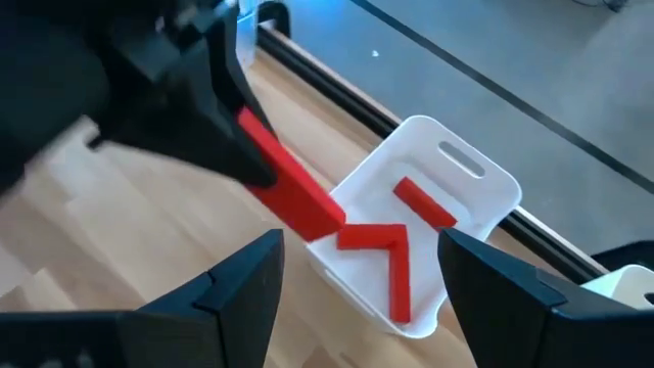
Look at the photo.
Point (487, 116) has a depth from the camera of 1.71 meters.
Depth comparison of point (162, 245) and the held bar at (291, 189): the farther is point (162, 245).
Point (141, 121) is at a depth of 0.11 meters.
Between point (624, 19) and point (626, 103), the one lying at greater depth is point (624, 19).
